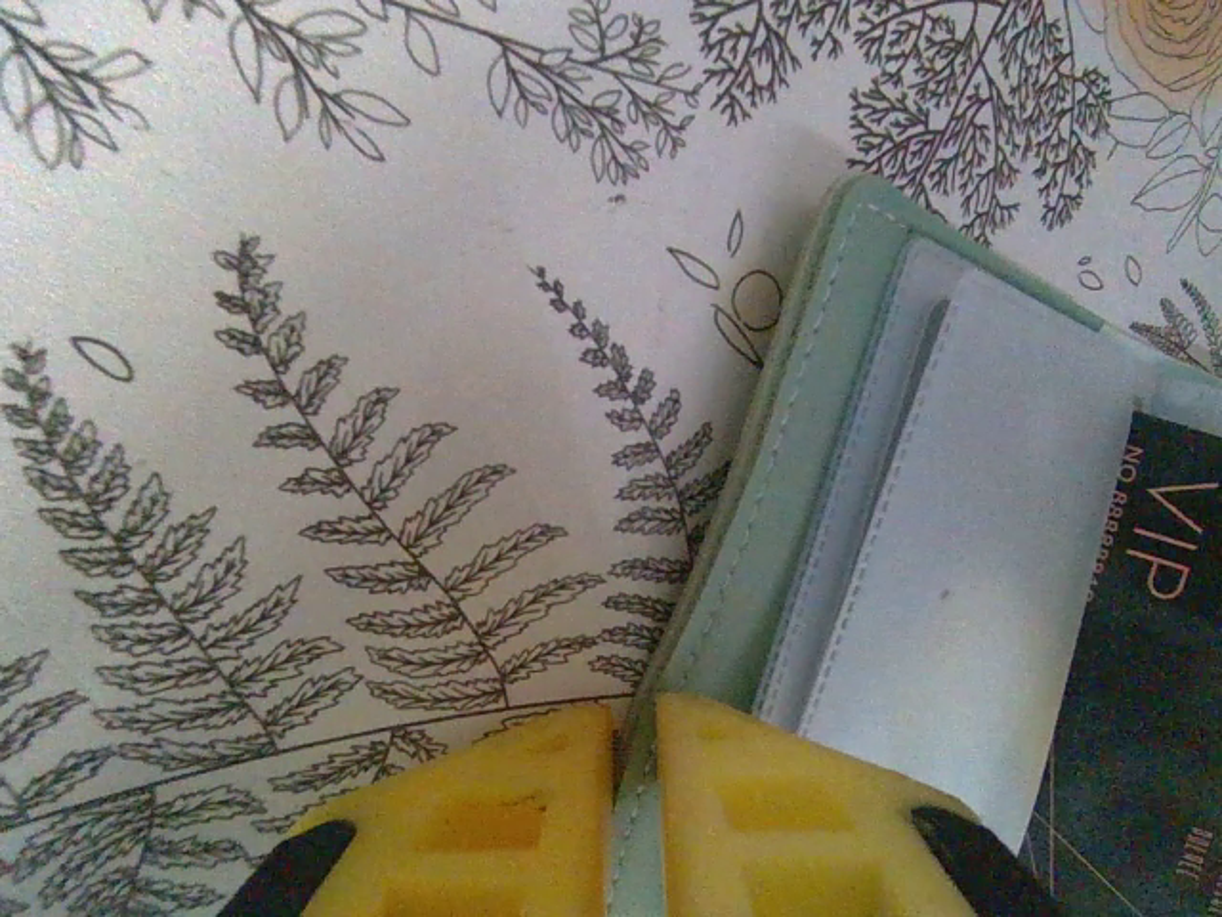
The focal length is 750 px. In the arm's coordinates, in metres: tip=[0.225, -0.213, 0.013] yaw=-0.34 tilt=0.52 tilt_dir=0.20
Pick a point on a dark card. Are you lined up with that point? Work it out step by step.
Dark card: at (1146, 652)
Where the gripper would land: (631, 732)
Gap right in the picture ≈ 0.077 m
Gap up in the picture ≈ 0.001 m
Picture right, in the arm's axes = (cos(yaw), sin(yaw)) = (cos(-0.34), sin(-0.34)) = (0.943, -0.333)
Picture up, in the arm's axes = (-sin(yaw), cos(yaw)) = (0.333, 0.943)
Move = gap right · picture right + gap up · picture up = 0.077 · (0.943, -0.333) + 0.001 · (0.333, 0.943) = (0.073, -0.025) m
Target = tip + move = (0.225, -0.213) + (0.073, -0.025) = (0.298, -0.238) m
Distance to move = √(0.073² + (-0.025)²) = 0.077 m
Lined up (within 0.02 m)? 0.077 ≥ 0.02, so no
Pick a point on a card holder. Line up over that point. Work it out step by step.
Card holder: at (764, 518)
Where the gripper would land: (631, 732)
Gap right in the picture ≈ 0.015 m
Gap up in the picture ≈ 0.027 m
Picture right, in the arm's axes = (cos(yaw), sin(yaw)) = (cos(-0.34), sin(-0.34)) = (0.943, -0.333)
Picture up, in the arm's axes = (-sin(yaw), cos(yaw)) = (0.333, 0.943)
Move = gap right · picture right + gap up · picture up = 0.015 · (0.943, -0.333) + 0.027 · (0.333, 0.943) = (0.023, 0.020) m
Target = tip + move = (0.225, -0.213) + (0.023, 0.020) = (0.248, -0.193) m
Distance to move = √(0.023² + 0.020²) = 0.030 m
Lined up before moving (within 0.02 m)? 0.030 ≥ 0.02, so no
